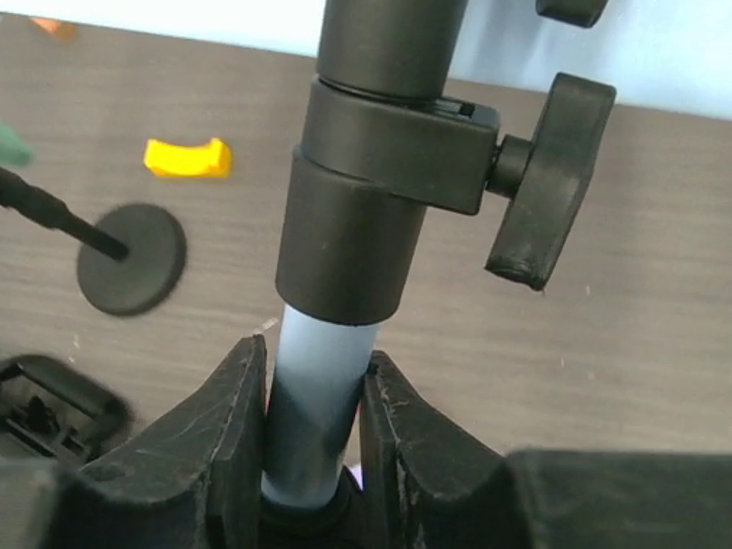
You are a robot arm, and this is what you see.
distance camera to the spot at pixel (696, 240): 47.2cm
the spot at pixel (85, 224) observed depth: 49.4cm
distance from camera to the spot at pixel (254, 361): 12.5cm
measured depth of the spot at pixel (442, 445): 8.6cm
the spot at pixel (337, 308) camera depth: 10.9cm
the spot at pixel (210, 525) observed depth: 7.0cm
